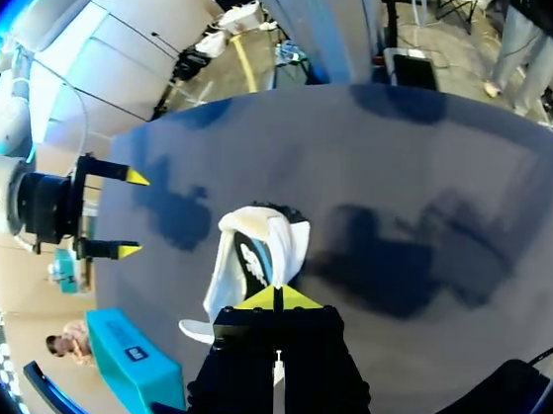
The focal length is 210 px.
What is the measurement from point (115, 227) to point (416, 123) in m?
0.845

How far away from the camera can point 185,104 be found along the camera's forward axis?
1699mm

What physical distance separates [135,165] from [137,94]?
1724 millimetres

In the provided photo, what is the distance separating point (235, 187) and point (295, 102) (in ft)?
0.603

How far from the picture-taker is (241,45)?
158.3cm

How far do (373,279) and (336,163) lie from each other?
0.172m

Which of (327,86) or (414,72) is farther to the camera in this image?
(414,72)

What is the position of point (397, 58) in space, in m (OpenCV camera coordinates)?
(0.523, -0.648, 0.626)

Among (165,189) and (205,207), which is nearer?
(205,207)

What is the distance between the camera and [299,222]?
0.286 m

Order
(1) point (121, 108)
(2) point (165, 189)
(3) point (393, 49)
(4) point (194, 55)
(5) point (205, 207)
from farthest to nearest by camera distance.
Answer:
(4) point (194, 55), (1) point (121, 108), (3) point (393, 49), (2) point (165, 189), (5) point (205, 207)

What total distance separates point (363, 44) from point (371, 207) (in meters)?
0.558

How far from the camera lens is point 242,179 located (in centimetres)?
35.4

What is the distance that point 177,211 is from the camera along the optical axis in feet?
1.360

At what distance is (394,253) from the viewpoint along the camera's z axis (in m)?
0.242

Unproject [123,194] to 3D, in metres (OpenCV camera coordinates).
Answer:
(-0.507, -0.042, 0.556)

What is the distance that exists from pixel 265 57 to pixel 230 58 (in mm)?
438

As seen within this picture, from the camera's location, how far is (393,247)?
24.4cm

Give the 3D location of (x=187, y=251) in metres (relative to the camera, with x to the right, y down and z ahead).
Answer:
(-0.178, 0.089, 0.387)

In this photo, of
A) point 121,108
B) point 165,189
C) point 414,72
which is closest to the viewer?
point 165,189

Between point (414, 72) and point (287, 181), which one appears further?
point (414, 72)

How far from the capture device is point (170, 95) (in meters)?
1.874

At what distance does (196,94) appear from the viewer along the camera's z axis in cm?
168.5
